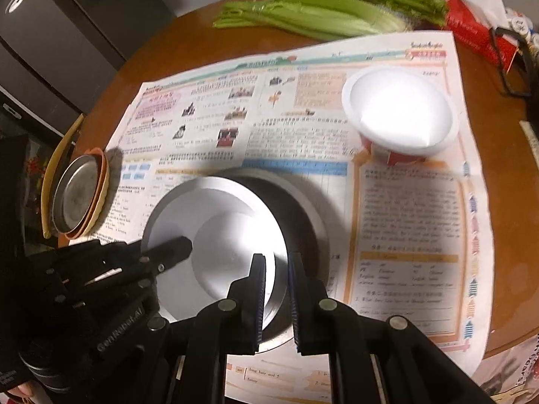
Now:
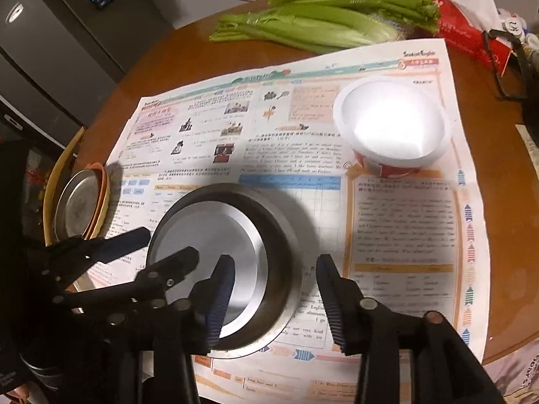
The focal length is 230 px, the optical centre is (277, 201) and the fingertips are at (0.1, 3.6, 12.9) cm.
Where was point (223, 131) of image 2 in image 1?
[227, 116]
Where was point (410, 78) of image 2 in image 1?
[418, 69]
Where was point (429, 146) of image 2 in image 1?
[436, 136]
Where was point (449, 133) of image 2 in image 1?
[456, 125]
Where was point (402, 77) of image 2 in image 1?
[409, 67]
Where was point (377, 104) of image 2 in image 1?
[385, 93]
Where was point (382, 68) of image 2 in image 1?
[389, 58]
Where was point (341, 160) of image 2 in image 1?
[348, 146]
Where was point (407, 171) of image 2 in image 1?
[414, 159]
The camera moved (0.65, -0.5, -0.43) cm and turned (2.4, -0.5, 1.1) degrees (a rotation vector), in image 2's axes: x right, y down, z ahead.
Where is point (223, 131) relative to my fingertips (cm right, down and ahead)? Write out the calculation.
In image 1: (227, 116)
Lens distortion: small
Corrected for the turn = (227, 116) rotated by (-2.4, 0.5, -1.1) degrees = (228, 128)
Parallax in x = 228 - 223 = 5 px, too small to triangulate
Estimated depth ≈ 27.9 cm
Right of the camera ≈ -6.9 cm
Down from the camera ≈ -8.9 cm
Offset = (right, down, depth) - fingertips = (-6.9, -8.9, 27.9) - (0.1, 3.6, 12.9) = (-7.0, -12.5, 15.0) cm
Between the fingers? no
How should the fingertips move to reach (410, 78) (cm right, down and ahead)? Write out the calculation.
In image 1: (418, 69)
Lens distortion: too large to triangulate
Estimated depth ≈ 22.1 cm
Right of the camera ≈ 16.7 cm
Down from the camera ≈ -15.3 cm
Offset = (right, down, depth) - fingertips = (16.7, -15.3, 22.1) - (0.1, 3.6, 12.9) = (16.6, -18.9, 9.2) cm
Between the fingers? no
